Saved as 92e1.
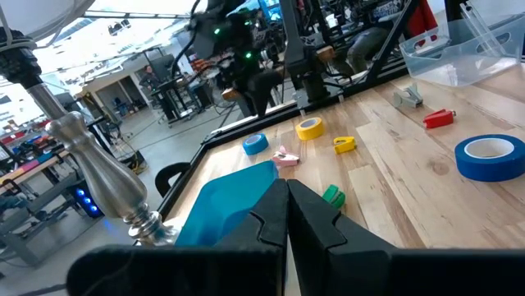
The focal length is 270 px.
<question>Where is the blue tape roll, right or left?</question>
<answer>right</answer>
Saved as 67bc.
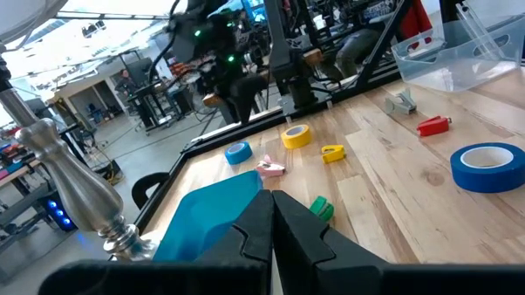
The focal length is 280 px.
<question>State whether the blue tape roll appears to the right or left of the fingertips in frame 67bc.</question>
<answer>right</answer>
